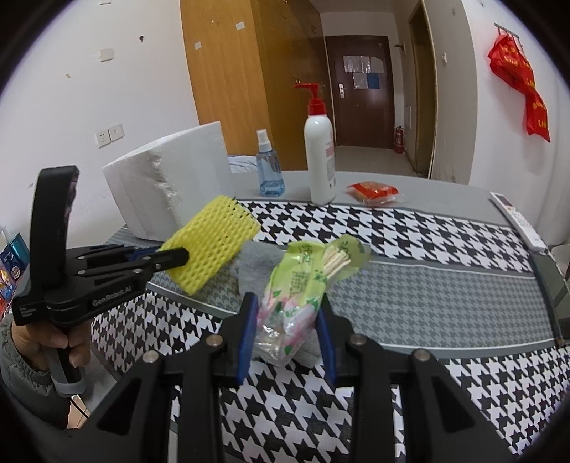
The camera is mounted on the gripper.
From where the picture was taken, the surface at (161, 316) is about 21.3 cm away.
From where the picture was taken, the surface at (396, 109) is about 271.0 cm away.
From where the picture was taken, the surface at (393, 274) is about 21.9 cm away.
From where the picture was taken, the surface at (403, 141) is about 284.7 cm away.
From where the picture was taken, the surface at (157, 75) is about 91.5 cm away.
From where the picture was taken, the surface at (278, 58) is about 119.7 cm away.
